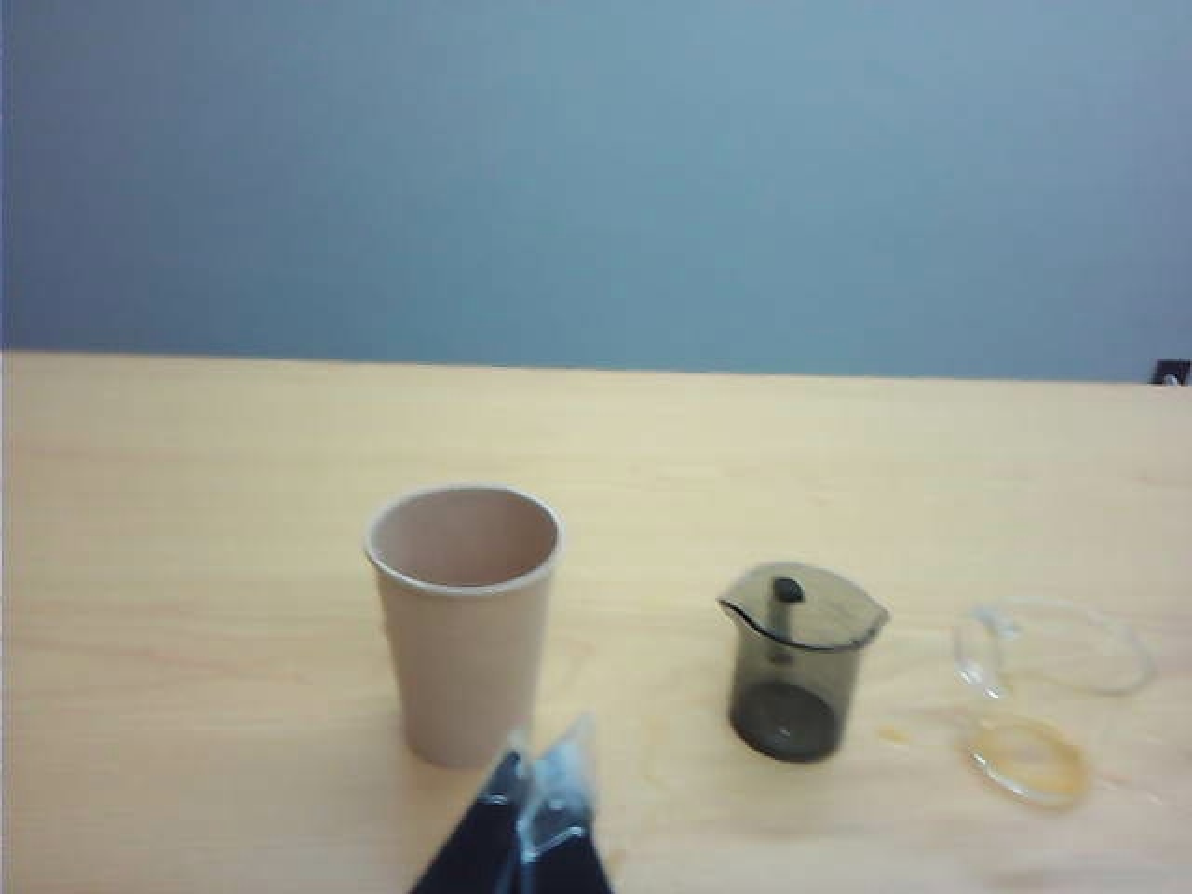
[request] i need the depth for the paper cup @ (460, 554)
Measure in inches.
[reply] About 14.0 inches.
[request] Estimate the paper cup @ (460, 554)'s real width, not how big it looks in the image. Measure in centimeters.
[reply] Around 5.6 centimeters across.
